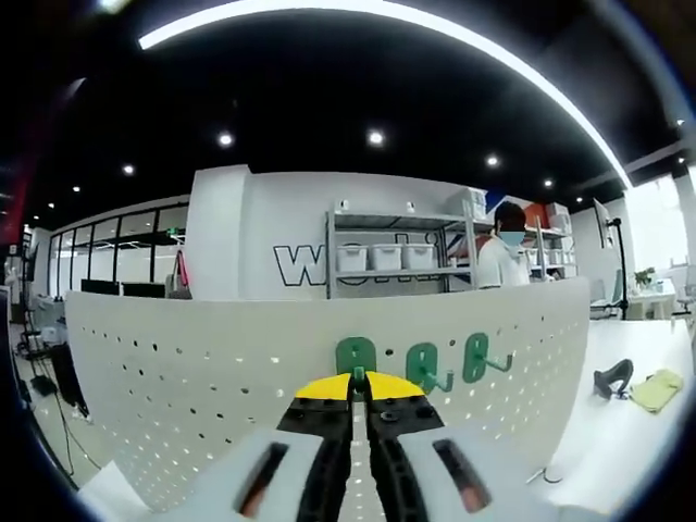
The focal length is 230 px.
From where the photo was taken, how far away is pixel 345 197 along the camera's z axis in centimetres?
273.0

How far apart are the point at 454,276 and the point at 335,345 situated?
2.90 meters

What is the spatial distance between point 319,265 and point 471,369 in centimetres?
247.9

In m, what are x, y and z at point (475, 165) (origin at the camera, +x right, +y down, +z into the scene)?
(1.860, -1.527, 2.903)

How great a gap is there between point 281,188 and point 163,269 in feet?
7.06

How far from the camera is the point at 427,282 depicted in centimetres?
272.9

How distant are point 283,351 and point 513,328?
0.20m

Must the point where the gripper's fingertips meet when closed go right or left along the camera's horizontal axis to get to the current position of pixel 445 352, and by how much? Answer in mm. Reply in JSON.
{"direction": "right", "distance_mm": 72}

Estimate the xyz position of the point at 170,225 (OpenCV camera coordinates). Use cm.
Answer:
(-275.6, -60.9, 260.1)

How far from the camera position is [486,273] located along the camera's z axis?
1.29 meters

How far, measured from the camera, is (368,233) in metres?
2.69

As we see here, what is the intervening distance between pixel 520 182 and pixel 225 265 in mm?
4720

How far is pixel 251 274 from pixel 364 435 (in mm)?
2568

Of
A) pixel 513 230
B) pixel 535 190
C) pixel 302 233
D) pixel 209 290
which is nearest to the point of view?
pixel 513 230

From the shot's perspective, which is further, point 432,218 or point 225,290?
point 432,218

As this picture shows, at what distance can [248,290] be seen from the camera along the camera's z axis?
240.1 centimetres

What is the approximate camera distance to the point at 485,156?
2659 mm

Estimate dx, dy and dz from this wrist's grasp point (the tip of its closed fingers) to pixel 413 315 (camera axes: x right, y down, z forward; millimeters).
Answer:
(44, -16, 29)

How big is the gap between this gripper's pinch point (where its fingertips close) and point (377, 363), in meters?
0.03

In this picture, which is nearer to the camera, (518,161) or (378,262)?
(378,262)

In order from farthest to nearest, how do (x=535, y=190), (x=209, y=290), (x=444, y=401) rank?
(x=535, y=190) → (x=209, y=290) → (x=444, y=401)

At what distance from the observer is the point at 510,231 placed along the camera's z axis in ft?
3.95

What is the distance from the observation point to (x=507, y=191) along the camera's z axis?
338.4 cm

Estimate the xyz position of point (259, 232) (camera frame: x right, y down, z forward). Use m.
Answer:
(-1.095, -0.395, 2.496)

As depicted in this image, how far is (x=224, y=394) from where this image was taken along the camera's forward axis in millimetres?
126

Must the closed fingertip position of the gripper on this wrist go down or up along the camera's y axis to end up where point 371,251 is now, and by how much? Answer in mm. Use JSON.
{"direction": "up", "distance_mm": 187}

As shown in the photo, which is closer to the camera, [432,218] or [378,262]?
[378,262]
